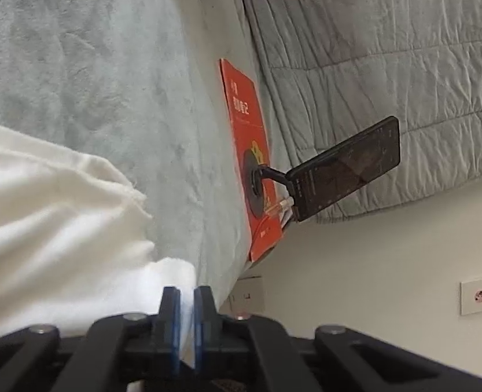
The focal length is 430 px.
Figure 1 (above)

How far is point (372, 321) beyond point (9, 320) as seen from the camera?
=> about 85.3 centimeters
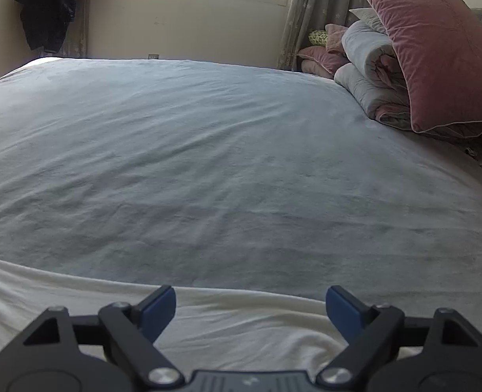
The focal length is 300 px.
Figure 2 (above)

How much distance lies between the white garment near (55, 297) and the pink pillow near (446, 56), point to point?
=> about 92.8 centimeters
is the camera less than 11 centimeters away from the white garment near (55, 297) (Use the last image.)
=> no
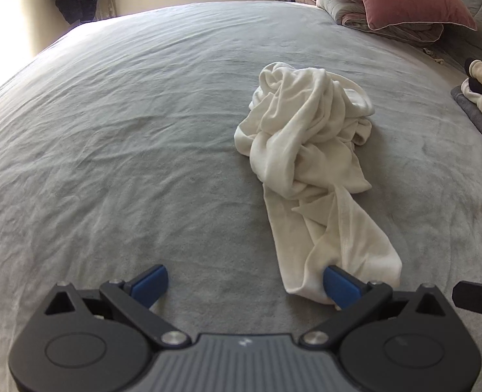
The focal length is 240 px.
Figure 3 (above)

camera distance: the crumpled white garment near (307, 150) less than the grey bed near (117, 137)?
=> yes
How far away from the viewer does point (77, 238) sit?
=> about 16.0 centimeters
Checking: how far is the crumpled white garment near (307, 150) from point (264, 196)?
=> about 4.9 centimeters
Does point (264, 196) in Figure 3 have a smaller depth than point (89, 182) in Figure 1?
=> no
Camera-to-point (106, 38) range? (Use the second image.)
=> about 199.7 centimeters
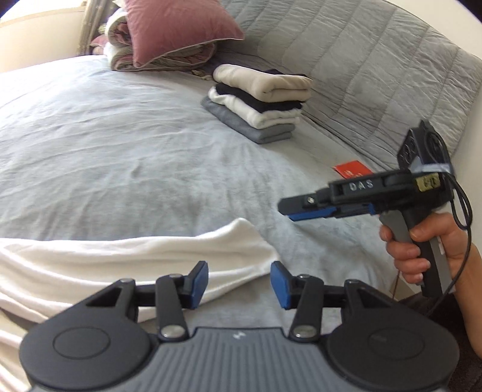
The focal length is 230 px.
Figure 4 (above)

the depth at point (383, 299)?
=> about 7.2 centimeters
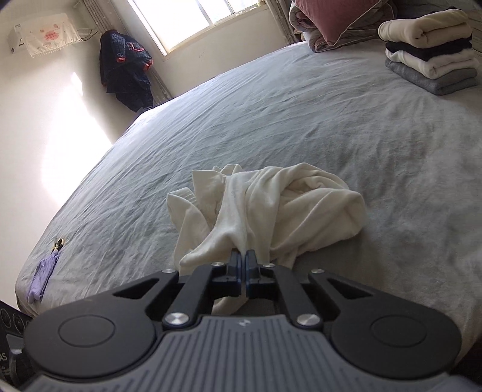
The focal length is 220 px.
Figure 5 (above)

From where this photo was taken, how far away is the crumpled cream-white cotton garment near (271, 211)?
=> about 15.5 centimeters
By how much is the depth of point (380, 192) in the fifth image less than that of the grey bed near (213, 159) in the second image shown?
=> 24.2 centimeters
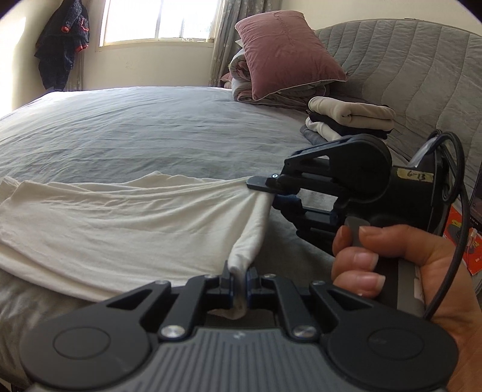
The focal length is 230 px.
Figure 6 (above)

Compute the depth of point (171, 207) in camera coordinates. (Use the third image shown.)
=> about 17.9 centimeters
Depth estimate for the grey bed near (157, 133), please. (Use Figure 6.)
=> about 46.6 centimeters
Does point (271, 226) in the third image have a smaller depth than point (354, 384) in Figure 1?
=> no
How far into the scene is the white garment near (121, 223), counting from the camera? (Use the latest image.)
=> about 19.1 centimeters
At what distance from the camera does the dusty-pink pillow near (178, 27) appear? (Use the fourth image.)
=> about 55.7 centimeters
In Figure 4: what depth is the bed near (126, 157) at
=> about 28.6 centimeters
